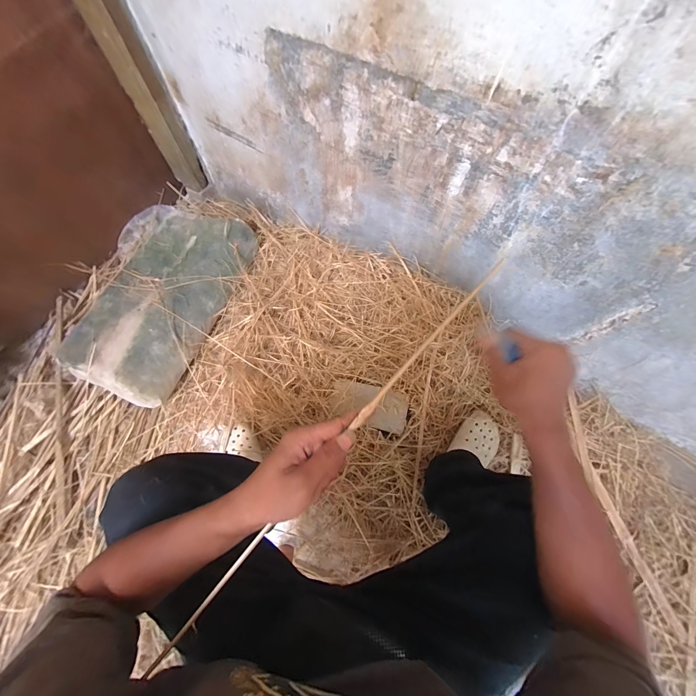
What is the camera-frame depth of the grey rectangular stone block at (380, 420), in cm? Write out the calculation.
Edges: (329, 398), (406, 417)
True size across the line of sight ≈ 21.4 cm
Apparent size = √((406 - 329)² + (417 - 398)²) = 79 px
Focal length ≈ 310 px
Depth = focal length · true size / apparent size = 310 · 21.4 / 79 = 84.0 cm
